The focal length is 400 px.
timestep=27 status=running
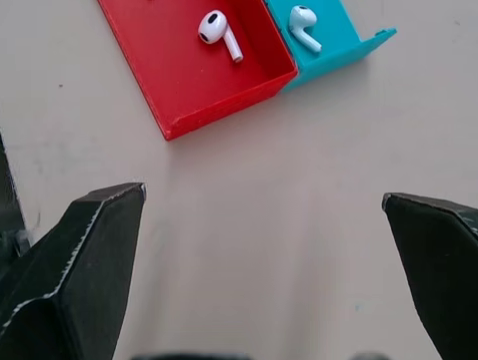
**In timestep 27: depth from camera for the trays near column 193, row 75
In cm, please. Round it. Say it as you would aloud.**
twenty-two centimetres

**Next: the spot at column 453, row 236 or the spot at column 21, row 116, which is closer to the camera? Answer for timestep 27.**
the spot at column 453, row 236

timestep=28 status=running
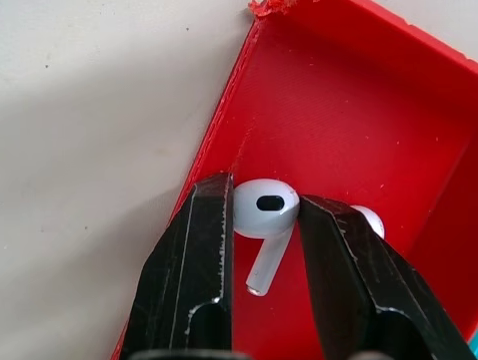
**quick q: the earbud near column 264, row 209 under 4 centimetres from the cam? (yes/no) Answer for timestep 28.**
no

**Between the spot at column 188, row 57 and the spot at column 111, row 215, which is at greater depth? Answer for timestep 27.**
the spot at column 188, row 57

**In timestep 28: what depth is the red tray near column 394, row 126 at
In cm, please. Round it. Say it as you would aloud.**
eleven centimetres

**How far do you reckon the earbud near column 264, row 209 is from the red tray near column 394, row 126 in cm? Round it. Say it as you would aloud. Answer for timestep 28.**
four centimetres

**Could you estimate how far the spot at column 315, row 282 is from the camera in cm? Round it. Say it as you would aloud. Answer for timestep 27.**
twenty-two centimetres

